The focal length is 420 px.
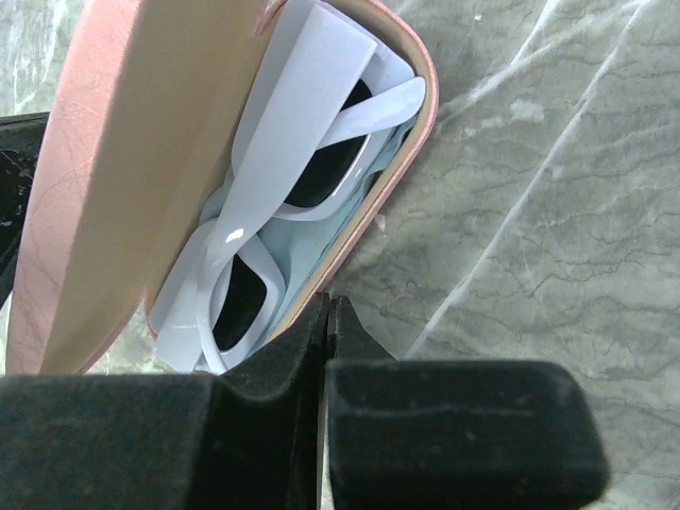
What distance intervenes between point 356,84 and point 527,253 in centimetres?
6.8

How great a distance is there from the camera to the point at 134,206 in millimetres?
112

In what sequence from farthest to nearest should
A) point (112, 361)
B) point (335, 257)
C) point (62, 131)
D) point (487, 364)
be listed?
point (112, 361) > point (335, 257) > point (62, 131) > point (487, 364)

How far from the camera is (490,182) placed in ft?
0.40

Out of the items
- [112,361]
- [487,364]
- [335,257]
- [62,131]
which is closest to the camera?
[487,364]

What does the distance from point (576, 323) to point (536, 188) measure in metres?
0.04

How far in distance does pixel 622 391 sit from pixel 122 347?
0.24 m

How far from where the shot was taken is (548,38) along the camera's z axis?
0.11 metres

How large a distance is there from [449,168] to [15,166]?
0.12 metres

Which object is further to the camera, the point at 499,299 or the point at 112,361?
the point at 112,361

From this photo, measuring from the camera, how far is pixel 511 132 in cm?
11.6

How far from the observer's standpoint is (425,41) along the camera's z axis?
125 millimetres

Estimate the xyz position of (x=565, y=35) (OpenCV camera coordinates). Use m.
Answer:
(0.056, -0.056, 0.106)

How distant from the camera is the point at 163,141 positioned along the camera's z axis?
10.9 centimetres

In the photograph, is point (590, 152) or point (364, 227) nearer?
point (590, 152)

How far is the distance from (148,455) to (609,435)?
12.5cm

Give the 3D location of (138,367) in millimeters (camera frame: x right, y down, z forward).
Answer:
(-117, 65, 233)

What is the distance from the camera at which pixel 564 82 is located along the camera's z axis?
4.23 inches

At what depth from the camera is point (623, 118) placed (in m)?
0.10

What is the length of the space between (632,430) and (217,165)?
142mm

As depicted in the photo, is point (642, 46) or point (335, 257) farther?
point (335, 257)

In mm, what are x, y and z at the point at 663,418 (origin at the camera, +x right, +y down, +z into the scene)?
(81, 43, 106)

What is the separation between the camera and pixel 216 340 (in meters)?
0.15
